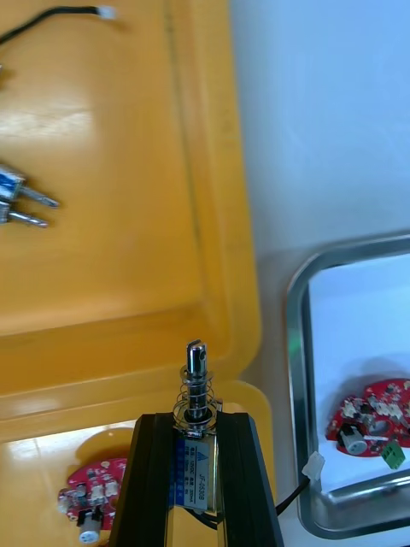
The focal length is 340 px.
Prompt: What's the camera depth reading for the spot at pixel x=339, y=242, in millimetres? Number only.
Response: 241

Prompt: Is the spot at pixel x=376, y=331 in excess of 200mm from the lens? Yes or no?
Response: Yes

Prompt: Estimate the distance from the camera to the spot at pixel x=78, y=267. (in millimetres) Number only.
Response: 224

Prompt: I'm checking: the spot at pixel x=238, y=157 further than 300mm from the camera? Yes or no?
Response: No

Prompt: Okay, how far behind the spot at pixel x=28, y=53 does the spot at pixel x=378, y=463 sit, in millimetres? Number only.
Response: 111

Prompt: Depth estimate for the spot at pixel x=353, y=53, please. (in millimetres) Number only.
Response: 209

